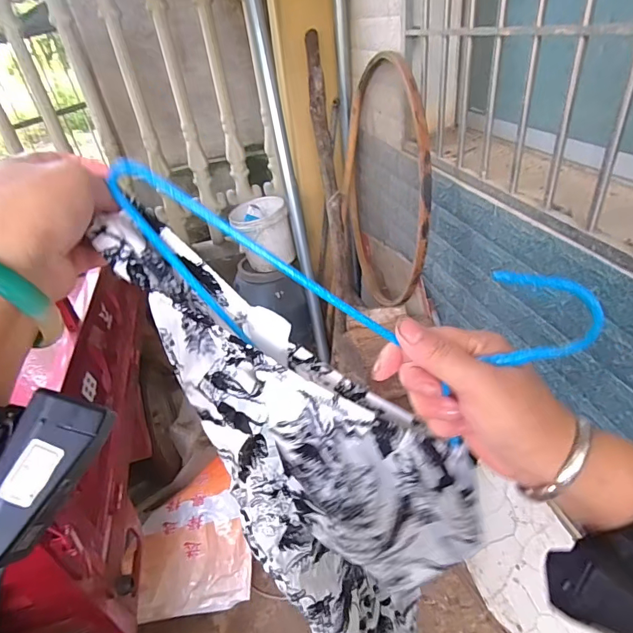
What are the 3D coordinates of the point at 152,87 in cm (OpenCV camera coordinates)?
(-89.8, -125.6, 233.2)

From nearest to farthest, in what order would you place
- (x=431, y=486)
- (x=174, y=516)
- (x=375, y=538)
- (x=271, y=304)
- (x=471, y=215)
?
(x=431, y=486), (x=375, y=538), (x=471, y=215), (x=174, y=516), (x=271, y=304)

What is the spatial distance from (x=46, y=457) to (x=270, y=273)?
1722 mm

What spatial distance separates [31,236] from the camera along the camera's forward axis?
19.8 cm

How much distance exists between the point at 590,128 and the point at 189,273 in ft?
3.482

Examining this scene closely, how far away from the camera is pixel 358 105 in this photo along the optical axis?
5.421 ft

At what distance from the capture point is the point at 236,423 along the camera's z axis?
1.135 feet

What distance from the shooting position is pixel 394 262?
1.697 metres

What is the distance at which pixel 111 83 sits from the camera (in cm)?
227.2

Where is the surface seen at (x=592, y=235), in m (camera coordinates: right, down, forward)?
(0.509, -0.149, 0.783)

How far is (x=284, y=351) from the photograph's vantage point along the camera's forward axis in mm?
311

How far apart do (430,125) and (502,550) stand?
47.56 inches

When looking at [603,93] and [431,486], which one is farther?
[603,93]

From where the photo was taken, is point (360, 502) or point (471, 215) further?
point (471, 215)

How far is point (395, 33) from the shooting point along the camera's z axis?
1.309 m

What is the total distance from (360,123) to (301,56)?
0.368 m

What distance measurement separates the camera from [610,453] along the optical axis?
22.6 cm

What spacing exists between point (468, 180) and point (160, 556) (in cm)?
144.1

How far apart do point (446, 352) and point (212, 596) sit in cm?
132.5

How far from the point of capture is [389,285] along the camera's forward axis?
72.87 inches

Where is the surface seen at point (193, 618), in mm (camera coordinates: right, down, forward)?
(-364, 895, 1261)

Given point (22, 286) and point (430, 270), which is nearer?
point (22, 286)

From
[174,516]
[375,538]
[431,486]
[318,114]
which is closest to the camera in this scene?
[431,486]
